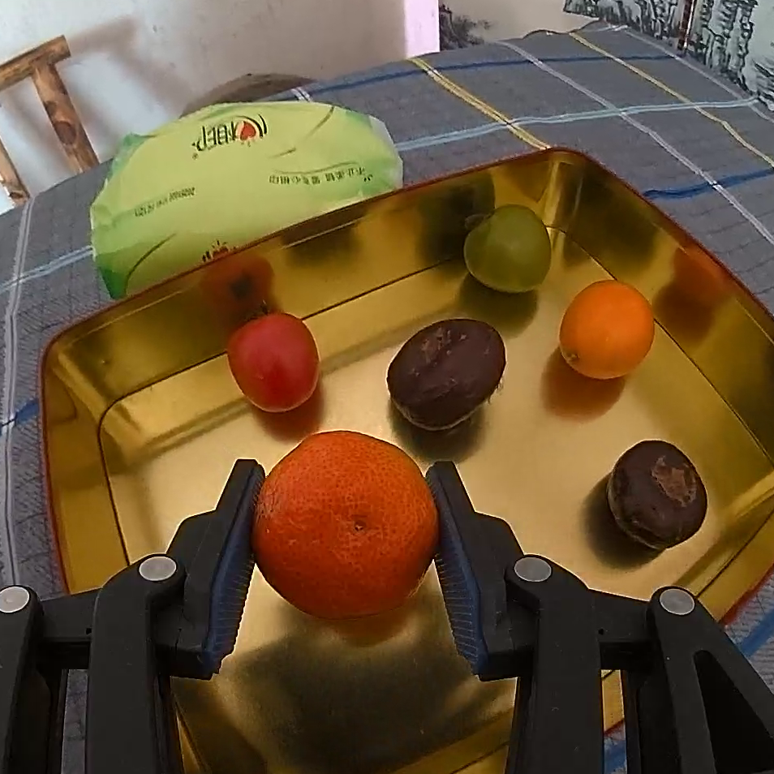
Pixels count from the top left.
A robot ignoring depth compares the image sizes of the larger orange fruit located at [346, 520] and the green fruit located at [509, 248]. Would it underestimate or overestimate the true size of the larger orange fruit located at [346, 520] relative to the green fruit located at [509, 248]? overestimate
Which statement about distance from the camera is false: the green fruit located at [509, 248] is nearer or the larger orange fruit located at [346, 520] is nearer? the green fruit is nearer
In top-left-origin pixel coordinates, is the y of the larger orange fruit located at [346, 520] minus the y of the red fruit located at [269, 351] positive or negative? positive
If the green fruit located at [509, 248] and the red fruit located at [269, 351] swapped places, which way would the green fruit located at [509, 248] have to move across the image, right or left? left
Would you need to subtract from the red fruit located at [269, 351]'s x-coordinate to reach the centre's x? no
